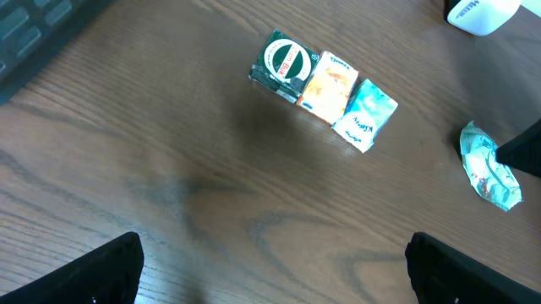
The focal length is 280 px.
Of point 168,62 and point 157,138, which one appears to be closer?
point 157,138

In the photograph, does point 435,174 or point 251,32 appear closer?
point 251,32

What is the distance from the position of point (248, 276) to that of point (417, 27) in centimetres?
42.7

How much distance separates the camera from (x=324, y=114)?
0.32 meters

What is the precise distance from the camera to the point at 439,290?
0.07 metres

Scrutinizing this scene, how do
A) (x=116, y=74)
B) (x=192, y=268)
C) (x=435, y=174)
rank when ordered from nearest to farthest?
(x=192, y=268), (x=116, y=74), (x=435, y=174)

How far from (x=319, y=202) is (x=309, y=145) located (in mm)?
65

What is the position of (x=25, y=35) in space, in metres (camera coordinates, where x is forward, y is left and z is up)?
(0.219, 0.198, 0.095)

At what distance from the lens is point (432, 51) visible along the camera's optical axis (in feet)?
1.36

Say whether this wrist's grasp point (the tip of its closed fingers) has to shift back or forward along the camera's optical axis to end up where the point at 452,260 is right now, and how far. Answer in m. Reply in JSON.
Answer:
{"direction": "back", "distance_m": 0.022}

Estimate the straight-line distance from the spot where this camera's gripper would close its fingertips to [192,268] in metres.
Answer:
0.19

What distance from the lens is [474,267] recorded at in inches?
2.71

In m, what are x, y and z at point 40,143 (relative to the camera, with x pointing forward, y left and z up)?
(0.240, 0.205, 0.008)

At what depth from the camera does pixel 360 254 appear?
0.990ft

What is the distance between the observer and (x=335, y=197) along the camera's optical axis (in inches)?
12.21

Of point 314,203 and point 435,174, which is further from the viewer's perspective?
point 435,174

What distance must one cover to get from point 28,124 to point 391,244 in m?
0.39

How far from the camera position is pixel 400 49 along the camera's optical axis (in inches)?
15.62

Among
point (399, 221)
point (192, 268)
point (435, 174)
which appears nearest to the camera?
point (192, 268)

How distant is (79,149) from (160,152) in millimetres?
69

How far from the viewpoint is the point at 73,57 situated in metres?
0.27

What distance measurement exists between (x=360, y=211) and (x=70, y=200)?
11.37 inches

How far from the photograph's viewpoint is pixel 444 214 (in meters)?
0.35

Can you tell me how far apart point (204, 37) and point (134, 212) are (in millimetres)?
201

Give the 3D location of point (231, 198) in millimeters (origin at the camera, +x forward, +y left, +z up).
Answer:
(276, 41, -46)

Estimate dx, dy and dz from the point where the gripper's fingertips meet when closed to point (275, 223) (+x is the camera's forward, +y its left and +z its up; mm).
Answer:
(188, -4, -39)

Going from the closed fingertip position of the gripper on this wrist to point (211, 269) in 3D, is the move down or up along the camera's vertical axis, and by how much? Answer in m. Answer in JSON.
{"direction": "down", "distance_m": 0.076}
